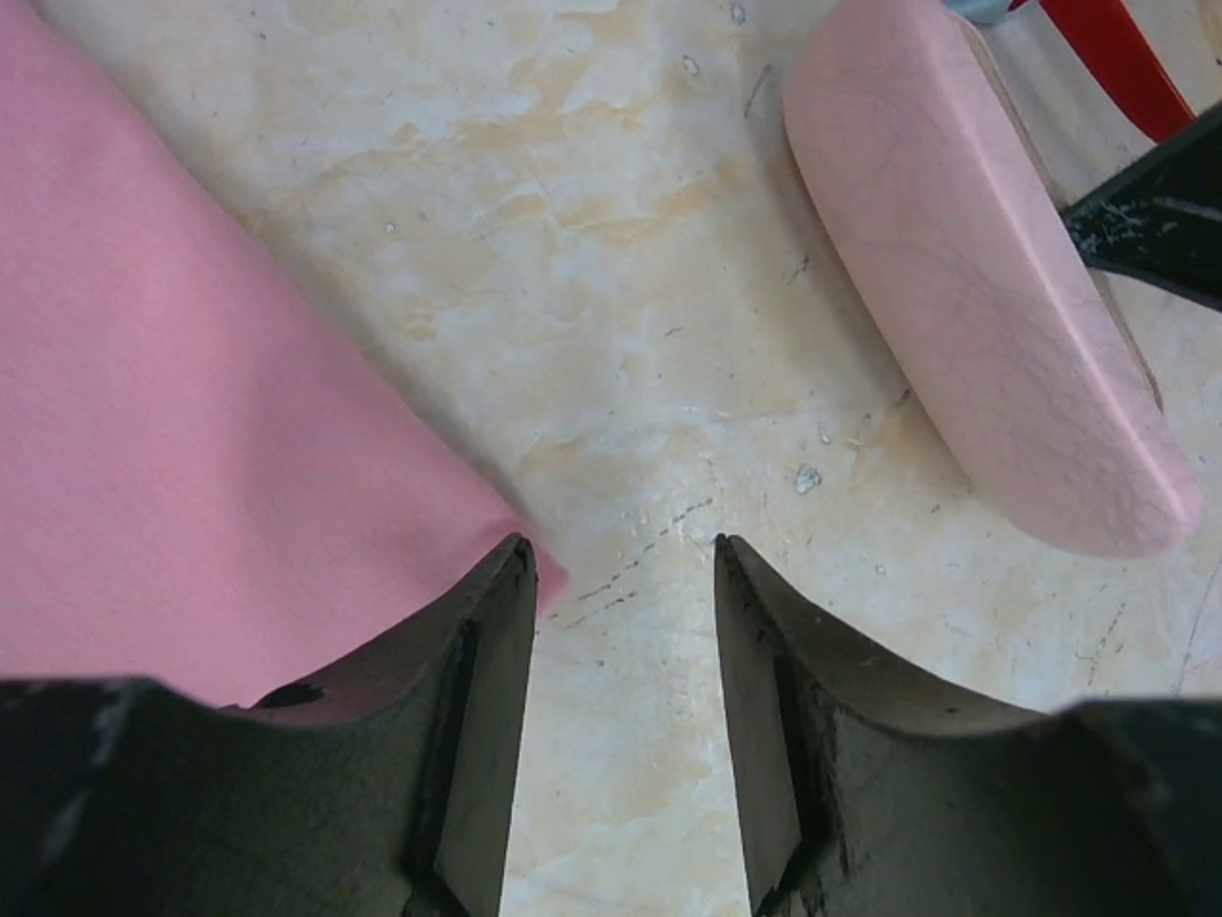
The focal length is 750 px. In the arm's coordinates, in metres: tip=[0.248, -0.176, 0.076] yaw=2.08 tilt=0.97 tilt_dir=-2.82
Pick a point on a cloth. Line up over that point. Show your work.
Cloth: pixel (231, 507)
Where the gripper would land: (569, 544)
Error right in the image ≈ -0.081 m
Error up in the image ≈ 0.009 m
Image right, in the arm's axes = (cos(yaw), sin(yaw)) = (cos(2.08), sin(2.08)) = (-0.487, 0.873)
Image up, in the arm's axes = (-sin(yaw), cos(yaw)) = (-0.873, -0.487)
Move = error right · image right + error up · image up = -0.081 · (-0.487, 0.873) + 0.009 · (-0.873, -0.487) = (0.032, -0.075) m
Goal = tip + move = (0.248, -0.176) + (0.032, -0.075) = (0.280, -0.251) m
Length of the move = √(0.032² + (-0.075)²) = 0.082 m
Lined up before moving (within 0.02 m)? 0.082 ≥ 0.02, so no
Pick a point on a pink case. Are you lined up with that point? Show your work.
Pink case: pixel (974, 281)
Where the gripper would land: (569, 544)
Error right in the image ≈ 0.087 m
Error up in the image ≈ 0.064 m
Image right, in the arm's axes = (cos(yaw), sin(yaw)) = (cos(2.08), sin(2.08)) = (-0.487, 0.873)
Image up, in the arm's axes = (-sin(yaw), cos(yaw)) = (-0.873, -0.487)
Move = error right · image right + error up · image up = 0.087 · (-0.487, 0.873) + 0.064 · (-0.873, -0.487) = (-0.098, 0.045) m
Goal = tip + move = (0.248, -0.176) + (-0.098, 0.045) = (0.150, -0.131) m
Length of the move = √((-0.098)² + 0.045²) = 0.108 m
Lined up (within 0.02 m)? 0.108 ≥ 0.02, so no
